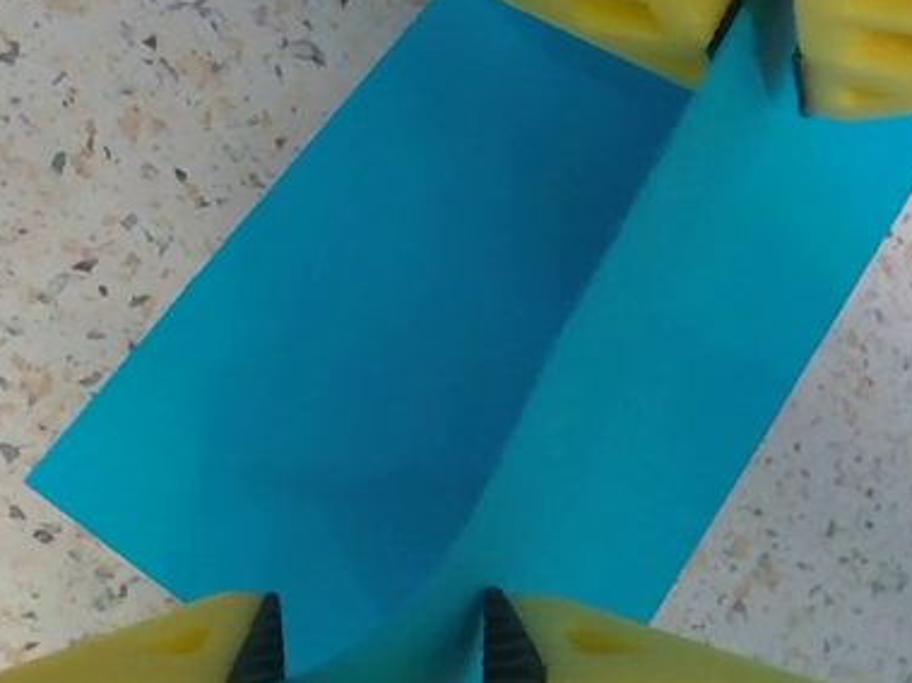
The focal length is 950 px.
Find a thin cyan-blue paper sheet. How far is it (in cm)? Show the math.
Location: (494, 352)
Edges: (303, 155), (719, 505)
Size in the image = √((719 − 303)² + (505 − 155)²) = 544 px
Actual size ≈ 9.4 cm
Depth = focal length × actual size / size in the image = 950 × 9.4 / 544 = 16.4 cm
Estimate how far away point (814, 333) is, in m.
0.173
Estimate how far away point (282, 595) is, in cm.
14.1
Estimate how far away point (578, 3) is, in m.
0.106
